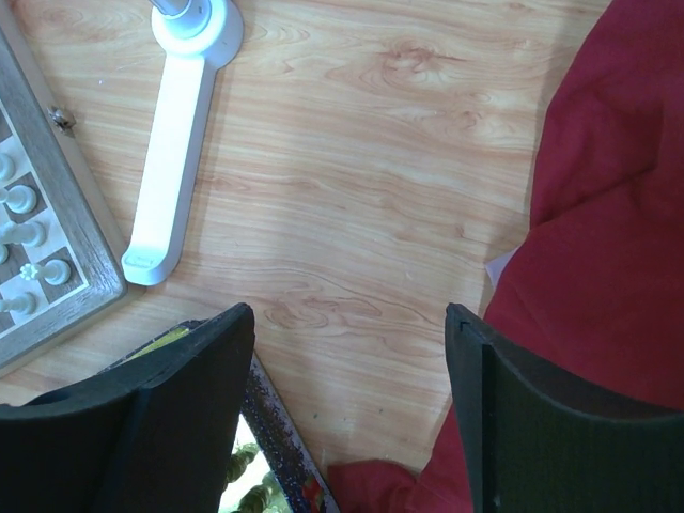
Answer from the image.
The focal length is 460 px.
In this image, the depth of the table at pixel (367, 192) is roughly 31.9 cm.
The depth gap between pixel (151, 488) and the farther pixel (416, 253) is 23.2 cm.
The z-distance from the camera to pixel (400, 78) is 31.7 cm.
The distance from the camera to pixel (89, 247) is 32.9 cm.
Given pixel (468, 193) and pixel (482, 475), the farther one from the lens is pixel (468, 193).
